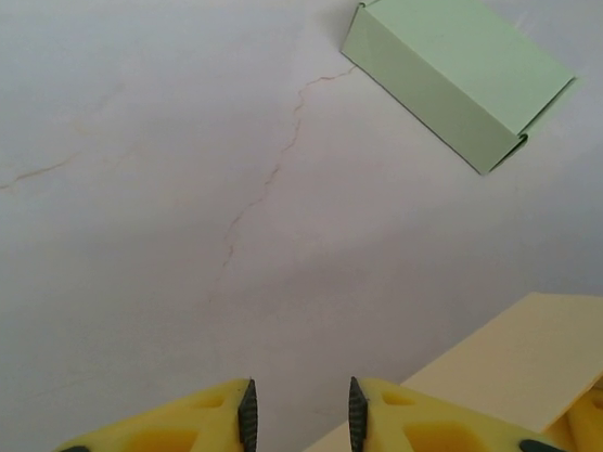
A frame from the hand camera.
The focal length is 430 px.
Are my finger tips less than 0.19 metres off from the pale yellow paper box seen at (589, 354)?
yes
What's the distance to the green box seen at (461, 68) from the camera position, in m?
The green box seen at (461, 68) sits about 0.296 metres away.
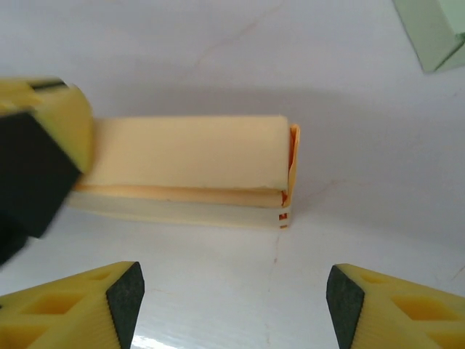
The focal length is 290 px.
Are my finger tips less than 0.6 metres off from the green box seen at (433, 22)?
yes
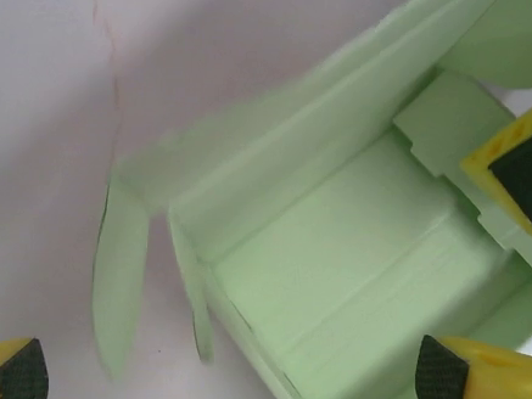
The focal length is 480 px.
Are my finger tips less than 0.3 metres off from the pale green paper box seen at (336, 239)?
yes
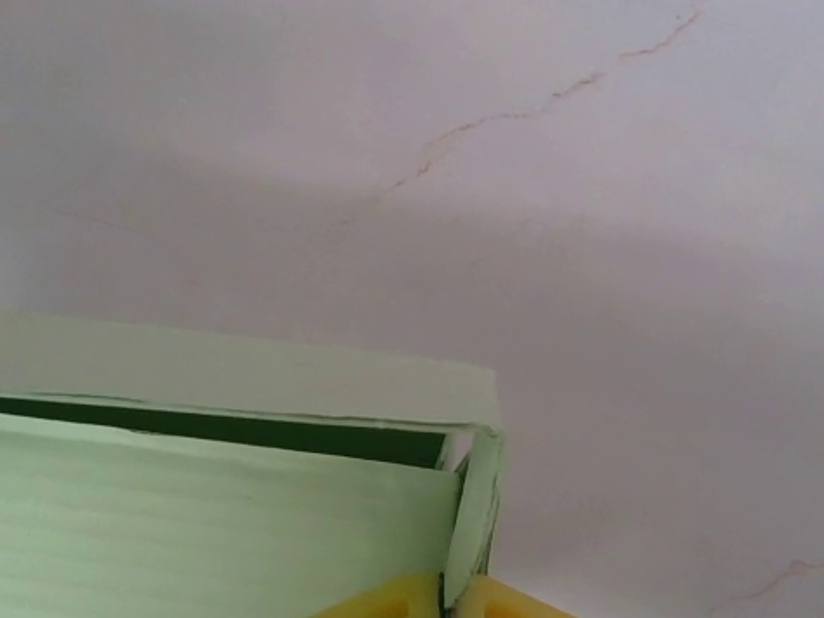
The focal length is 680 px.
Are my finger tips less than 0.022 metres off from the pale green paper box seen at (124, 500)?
no
